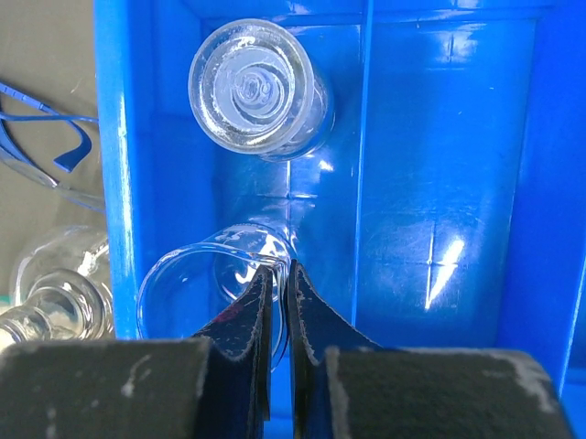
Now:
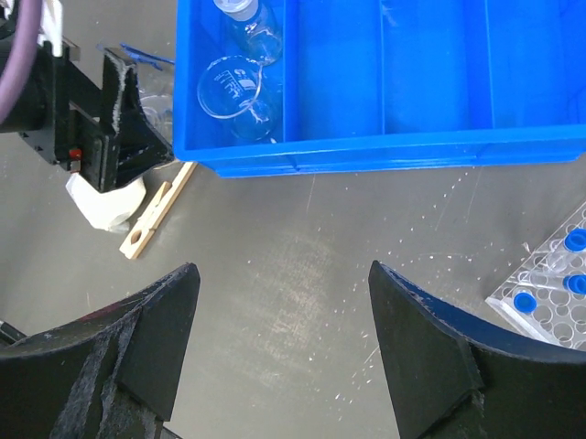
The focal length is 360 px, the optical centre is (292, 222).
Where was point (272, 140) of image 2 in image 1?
hidden
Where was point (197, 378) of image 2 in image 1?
out of view
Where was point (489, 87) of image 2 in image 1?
out of view
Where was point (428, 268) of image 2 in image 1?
out of view
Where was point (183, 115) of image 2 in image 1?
hidden
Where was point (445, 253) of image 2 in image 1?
out of view
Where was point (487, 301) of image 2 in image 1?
out of view
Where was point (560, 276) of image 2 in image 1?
out of view
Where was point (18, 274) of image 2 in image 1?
out of view
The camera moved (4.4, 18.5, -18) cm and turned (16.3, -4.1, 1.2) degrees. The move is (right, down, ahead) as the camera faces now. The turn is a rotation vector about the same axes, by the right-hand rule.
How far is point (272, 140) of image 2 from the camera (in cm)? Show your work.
Match in image 1: hidden, so can't triangulate
Estimated depth ≈ 37.0 cm
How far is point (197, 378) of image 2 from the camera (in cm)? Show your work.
Match in image 1: out of view, so can't triangulate
Estimated depth ≈ 36.5 cm
